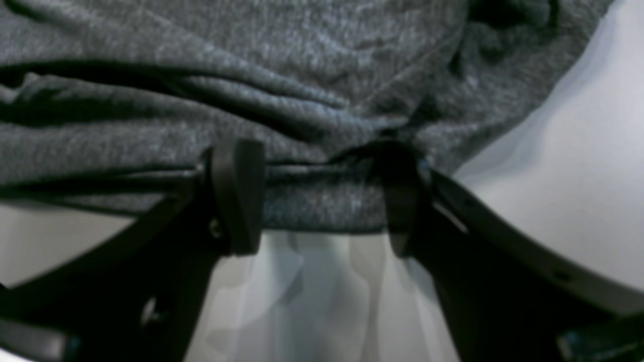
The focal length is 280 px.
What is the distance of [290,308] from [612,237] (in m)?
0.14

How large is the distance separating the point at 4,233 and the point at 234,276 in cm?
12.7

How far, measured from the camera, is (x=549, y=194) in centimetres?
12.3

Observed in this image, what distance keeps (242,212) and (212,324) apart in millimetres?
77

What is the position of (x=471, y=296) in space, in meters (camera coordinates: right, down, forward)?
(0.037, 0.029, 0.069)

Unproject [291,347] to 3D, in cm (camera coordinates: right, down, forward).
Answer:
(-1.4, 7.3, 12.0)

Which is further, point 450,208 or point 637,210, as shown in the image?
point 637,210

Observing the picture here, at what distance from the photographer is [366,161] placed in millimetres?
116

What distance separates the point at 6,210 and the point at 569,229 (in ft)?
0.89

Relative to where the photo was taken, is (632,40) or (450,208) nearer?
(450,208)

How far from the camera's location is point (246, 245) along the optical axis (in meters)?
0.09

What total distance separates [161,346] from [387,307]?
0.09 meters

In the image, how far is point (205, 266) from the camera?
8.1 cm

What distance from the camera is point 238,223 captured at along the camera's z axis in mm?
83

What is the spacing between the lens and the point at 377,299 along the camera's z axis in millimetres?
121

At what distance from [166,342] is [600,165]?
0.18 m

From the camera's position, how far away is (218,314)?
127 mm

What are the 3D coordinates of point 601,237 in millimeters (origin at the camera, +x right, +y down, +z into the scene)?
(118, 23, 114)

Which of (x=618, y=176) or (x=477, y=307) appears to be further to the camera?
(x=618, y=176)

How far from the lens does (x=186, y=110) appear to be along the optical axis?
0.411 ft

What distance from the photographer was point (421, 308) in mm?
118
